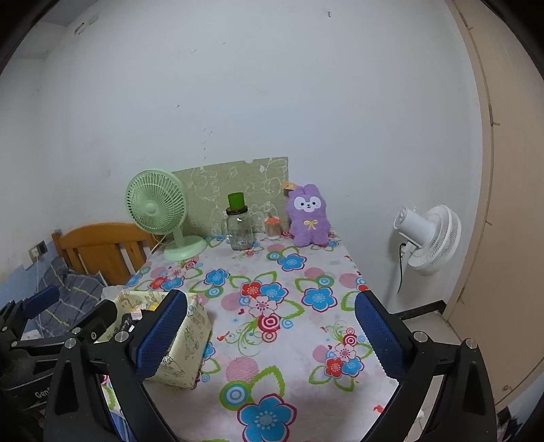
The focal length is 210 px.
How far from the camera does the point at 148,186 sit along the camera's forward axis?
53.6 cm

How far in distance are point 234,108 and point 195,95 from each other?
16.5 cm

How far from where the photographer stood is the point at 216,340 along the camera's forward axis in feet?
1.209

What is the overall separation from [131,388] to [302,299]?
448 mm

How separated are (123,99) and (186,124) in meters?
0.364

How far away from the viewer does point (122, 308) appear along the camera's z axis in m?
0.348

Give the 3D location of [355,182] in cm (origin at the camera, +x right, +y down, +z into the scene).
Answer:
(32.9, -19.8, 75.2)

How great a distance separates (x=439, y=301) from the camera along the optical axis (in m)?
1.043

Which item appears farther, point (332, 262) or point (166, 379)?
point (332, 262)

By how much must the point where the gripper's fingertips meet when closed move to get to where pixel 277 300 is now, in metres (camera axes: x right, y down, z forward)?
(0.015, 0.120, 0.337)

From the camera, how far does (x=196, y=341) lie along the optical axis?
309mm

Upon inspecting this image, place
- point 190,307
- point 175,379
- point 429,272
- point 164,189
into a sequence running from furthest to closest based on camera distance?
point 429,272
point 164,189
point 190,307
point 175,379

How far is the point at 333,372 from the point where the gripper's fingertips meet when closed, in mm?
266

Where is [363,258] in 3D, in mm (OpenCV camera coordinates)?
(425, 118, 885)

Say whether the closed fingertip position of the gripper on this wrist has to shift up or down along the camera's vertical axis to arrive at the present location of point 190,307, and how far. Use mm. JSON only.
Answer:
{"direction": "down", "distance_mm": 91}

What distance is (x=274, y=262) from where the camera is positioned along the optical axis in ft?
2.030

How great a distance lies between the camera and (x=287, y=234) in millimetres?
791

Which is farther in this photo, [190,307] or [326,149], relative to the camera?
[326,149]

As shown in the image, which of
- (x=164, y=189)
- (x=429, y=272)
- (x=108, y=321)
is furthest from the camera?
(x=429, y=272)

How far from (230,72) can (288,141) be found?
13.78 inches

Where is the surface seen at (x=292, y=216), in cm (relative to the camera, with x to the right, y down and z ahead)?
(7.6, -5.5, 71.1)

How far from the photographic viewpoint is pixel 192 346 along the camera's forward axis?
295mm

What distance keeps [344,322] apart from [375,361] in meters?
0.111

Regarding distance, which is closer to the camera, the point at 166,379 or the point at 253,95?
the point at 166,379

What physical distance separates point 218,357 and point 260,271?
11.42 inches

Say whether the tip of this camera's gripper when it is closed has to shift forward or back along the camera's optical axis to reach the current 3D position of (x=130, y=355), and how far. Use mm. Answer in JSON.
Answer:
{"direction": "back", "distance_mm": 72}

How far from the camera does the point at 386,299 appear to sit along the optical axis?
3.273 feet
